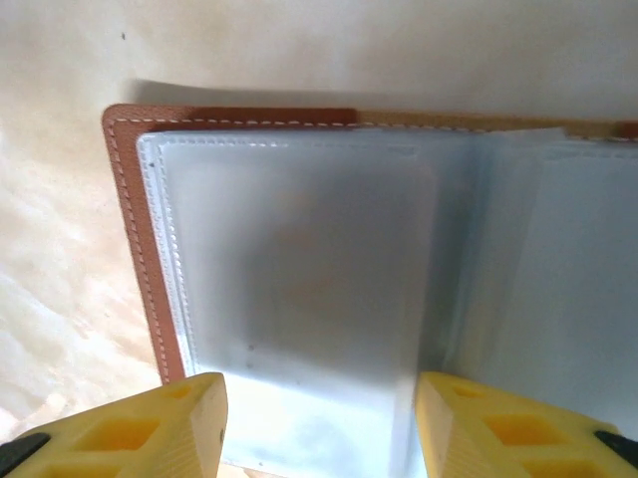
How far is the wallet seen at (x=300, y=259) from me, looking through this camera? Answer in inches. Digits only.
3.4

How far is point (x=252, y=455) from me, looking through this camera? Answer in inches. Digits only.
4.7

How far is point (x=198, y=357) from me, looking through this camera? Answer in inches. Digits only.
4.3

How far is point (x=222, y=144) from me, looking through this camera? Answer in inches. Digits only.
3.2

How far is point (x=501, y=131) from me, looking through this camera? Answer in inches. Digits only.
2.8

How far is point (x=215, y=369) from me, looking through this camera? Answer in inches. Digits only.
4.3

